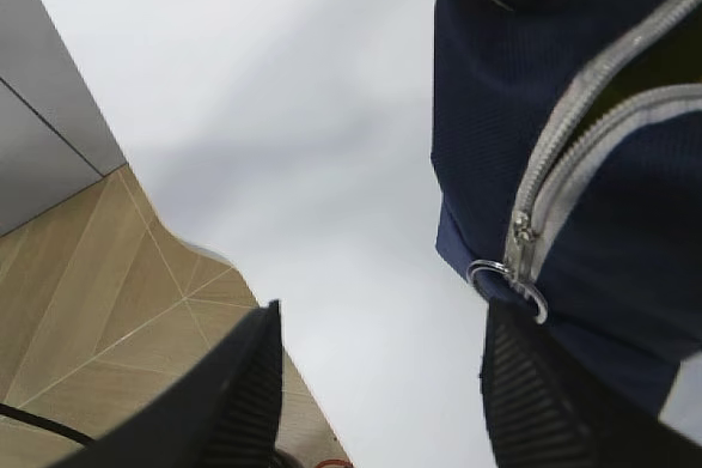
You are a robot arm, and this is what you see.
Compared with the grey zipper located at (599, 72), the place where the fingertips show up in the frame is lower.
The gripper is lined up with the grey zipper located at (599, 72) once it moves 4.9cm right and 4.9cm up.
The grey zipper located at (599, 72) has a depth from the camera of 12.8cm.
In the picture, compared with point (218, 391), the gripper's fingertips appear higher.
